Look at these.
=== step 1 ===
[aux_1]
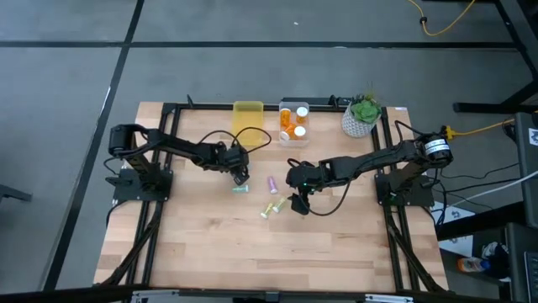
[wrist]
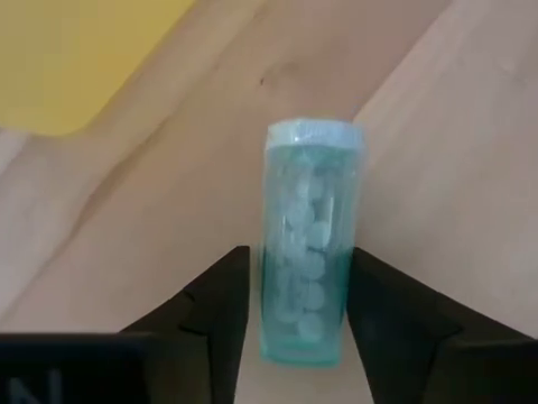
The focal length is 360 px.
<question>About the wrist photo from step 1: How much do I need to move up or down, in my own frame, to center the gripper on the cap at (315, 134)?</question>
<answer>4 cm up</answer>
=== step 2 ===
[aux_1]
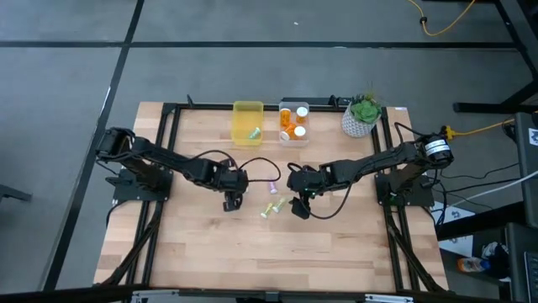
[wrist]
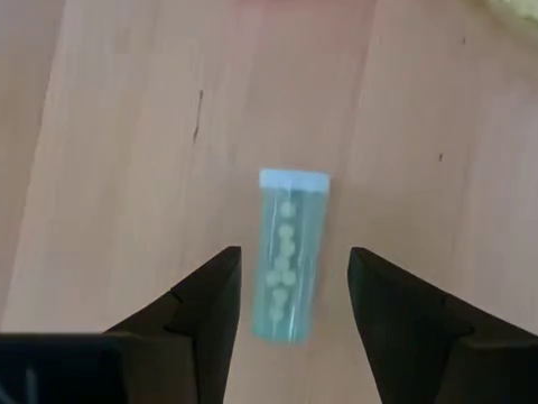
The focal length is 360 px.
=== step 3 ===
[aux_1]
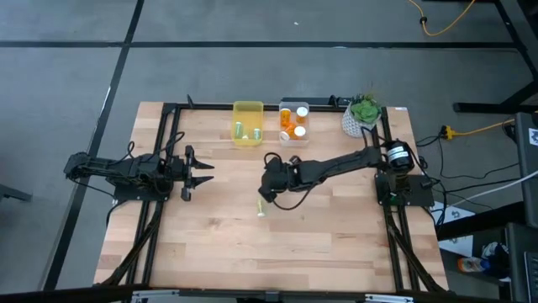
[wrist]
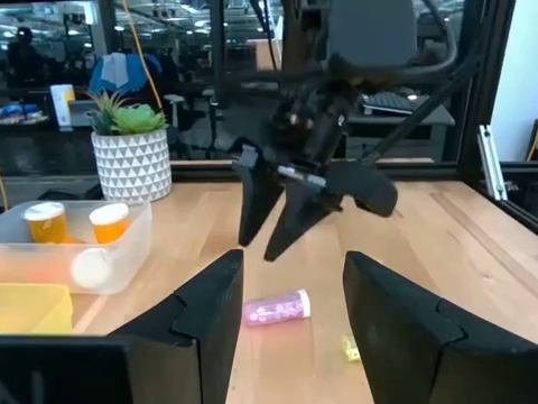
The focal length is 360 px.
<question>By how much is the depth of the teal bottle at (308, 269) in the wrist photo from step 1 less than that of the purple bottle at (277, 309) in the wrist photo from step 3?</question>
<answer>25 cm</answer>
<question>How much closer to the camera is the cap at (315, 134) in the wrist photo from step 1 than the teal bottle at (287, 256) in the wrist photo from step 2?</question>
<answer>5 cm</answer>
